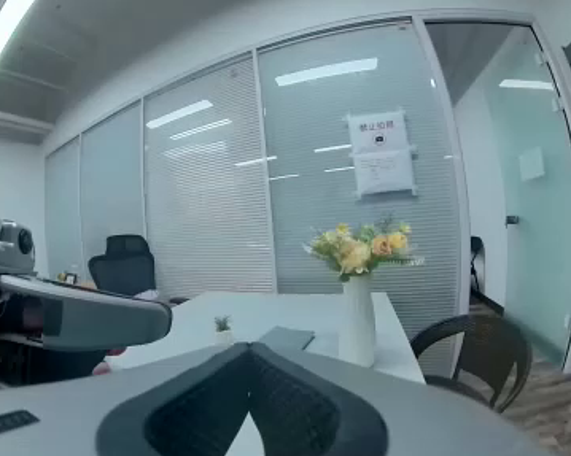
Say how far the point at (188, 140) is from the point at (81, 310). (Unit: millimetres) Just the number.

1702

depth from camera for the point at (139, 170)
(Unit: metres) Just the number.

1.656

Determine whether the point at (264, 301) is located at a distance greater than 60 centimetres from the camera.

Yes

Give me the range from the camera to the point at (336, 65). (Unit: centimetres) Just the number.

129.5

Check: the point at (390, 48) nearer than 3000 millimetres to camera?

Yes

